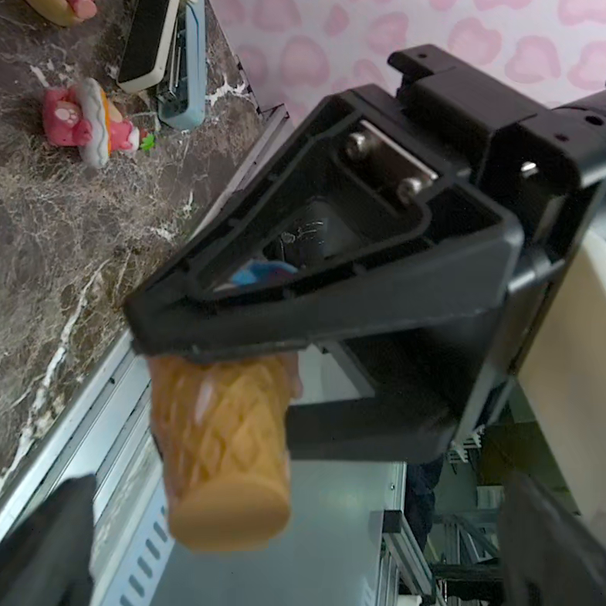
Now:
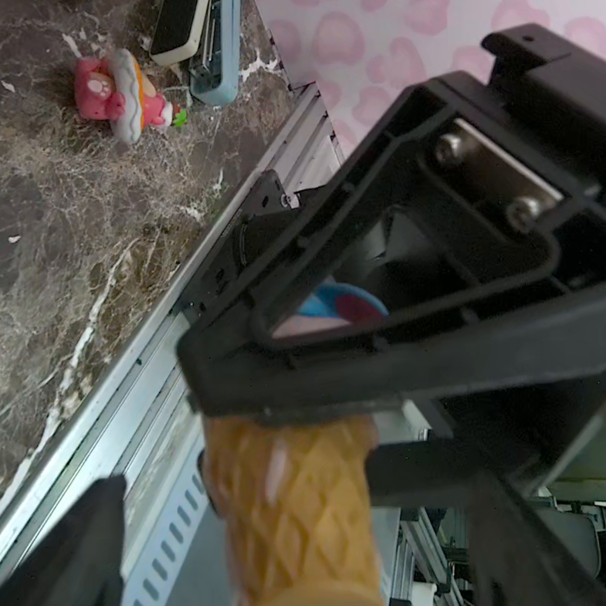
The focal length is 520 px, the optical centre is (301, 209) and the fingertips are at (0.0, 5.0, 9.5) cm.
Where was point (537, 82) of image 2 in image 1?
[424, 89]
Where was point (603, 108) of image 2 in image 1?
[472, 107]
